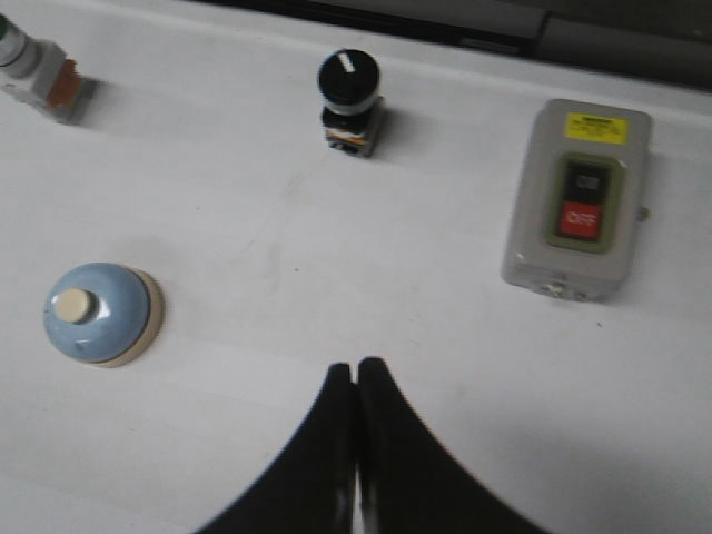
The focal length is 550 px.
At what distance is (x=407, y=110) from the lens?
0.372 metres

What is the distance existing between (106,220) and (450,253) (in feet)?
0.740

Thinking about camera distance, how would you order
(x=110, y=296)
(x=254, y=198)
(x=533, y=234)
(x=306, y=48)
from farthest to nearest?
1. (x=306, y=48)
2. (x=254, y=198)
3. (x=110, y=296)
4. (x=533, y=234)

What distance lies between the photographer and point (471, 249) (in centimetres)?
34.2

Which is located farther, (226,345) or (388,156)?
(388,156)

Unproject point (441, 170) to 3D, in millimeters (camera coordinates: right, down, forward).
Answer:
(58, -54, 358)

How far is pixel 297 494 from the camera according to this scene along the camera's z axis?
0.225ft

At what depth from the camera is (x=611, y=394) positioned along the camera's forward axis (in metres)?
0.312

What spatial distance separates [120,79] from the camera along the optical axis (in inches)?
15.47

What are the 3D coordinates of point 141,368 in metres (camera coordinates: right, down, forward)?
(-0.128, 0.070, 0.335)

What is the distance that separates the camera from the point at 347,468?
77mm

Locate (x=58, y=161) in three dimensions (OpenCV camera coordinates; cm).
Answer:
(-20.1, -6.3, 37.8)

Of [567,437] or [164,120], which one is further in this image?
[164,120]

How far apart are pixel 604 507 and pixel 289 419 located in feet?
0.583

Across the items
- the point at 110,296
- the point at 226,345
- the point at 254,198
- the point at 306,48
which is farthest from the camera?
the point at 306,48

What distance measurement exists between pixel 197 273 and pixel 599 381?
24.9cm

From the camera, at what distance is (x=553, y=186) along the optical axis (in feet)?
0.966

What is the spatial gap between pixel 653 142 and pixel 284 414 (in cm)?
28.6

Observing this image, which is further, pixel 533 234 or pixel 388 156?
pixel 388 156

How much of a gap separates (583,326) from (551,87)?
0.160 metres

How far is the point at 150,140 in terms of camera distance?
1.240 ft

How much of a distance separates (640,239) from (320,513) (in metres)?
0.327

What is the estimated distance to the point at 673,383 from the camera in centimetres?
31.1
